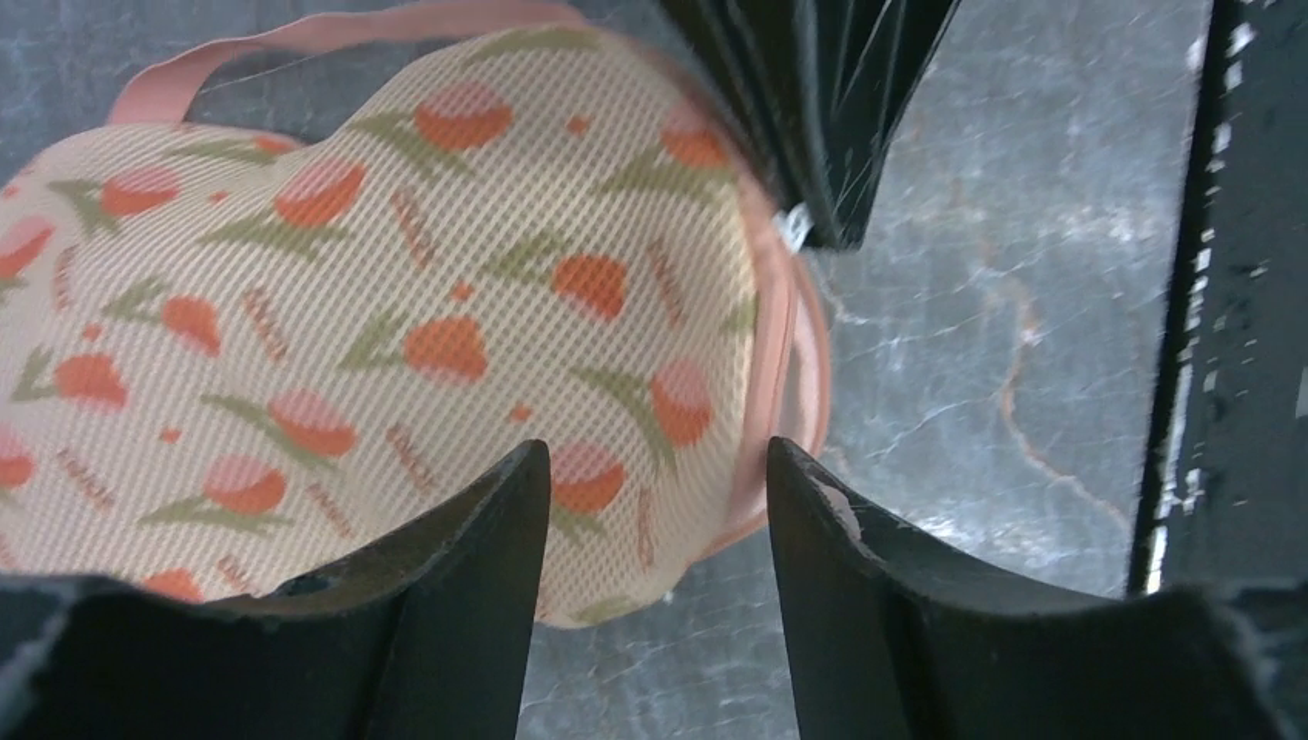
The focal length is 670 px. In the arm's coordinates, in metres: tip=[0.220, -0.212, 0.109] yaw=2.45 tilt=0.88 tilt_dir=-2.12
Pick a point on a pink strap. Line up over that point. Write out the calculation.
Pink strap: pixel (161, 91)
Where the gripper would land: (669, 444)
Offset right in the picture ≈ -0.219 m
Offset up in the picture ≈ 0.131 m
Picture right, in the arm's axes = (cos(yaw), sin(yaw)) = (cos(2.45), sin(2.45)) = (-0.770, 0.638)
Picture up, in the arm's axes = (-sin(yaw), cos(yaw)) = (-0.638, -0.770)
Move = offset right * picture right + offset up * picture up = -0.219 * (-0.770, 0.638) + 0.131 * (-0.638, -0.770) = (0.085, -0.241) m
New position = tip + move = (0.220, -0.212) + (0.085, -0.241) = (0.305, -0.453) m
Distance to move = sqrt(0.085^2 + (-0.241)^2) = 0.256 m
Lined up already (within 0.02 m)? 0.256 >= 0.02, so no
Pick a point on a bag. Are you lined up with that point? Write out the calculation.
Bag: pixel (306, 319)
Where the gripper would land: (669, 444)
Offset right in the picture ≈ -0.105 m
Offset up in the picture ≈ 0.033 m
Picture right, in the arm's axes = (cos(yaw), sin(yaw)) = (cos(2.45), sin(2.45)) = (-0.770, 0.638)
Picture up, in the arm's axes = (-sin(yaw), cos(yaw)) = (-0.638, -0.770)
Move = offset right * picture right + offset up * picture up = -0.105 * (-0.770, 0.638) + 0.033 * (-0.638, -0.770) = (0.060, -0.092) m
New position = tip + move = (0.220, -0.212) + (0.060, -0.092) = (0.280, -0.304) m
Distance to move = sqrt(0.060^2 + (-0.092)^2) = 0.110 m
Lined up (within 0.02 m)? 0.110 >= 0.02, so no
